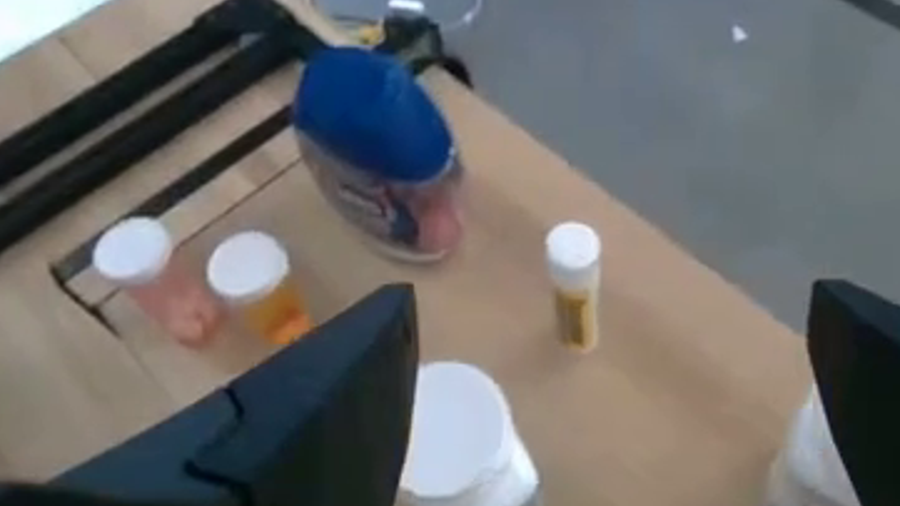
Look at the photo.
On a mirror-reversed display of this view, which side of the pink bottle @ (130, 257) would the blue-lidded jar @ (375, 138) show up on, right or left? left
Which side of the pink bottle @ (130, 257) needs a block so the white bottle @ (469, 477) can't slide sideways into it, right or left, from the camera's view? right
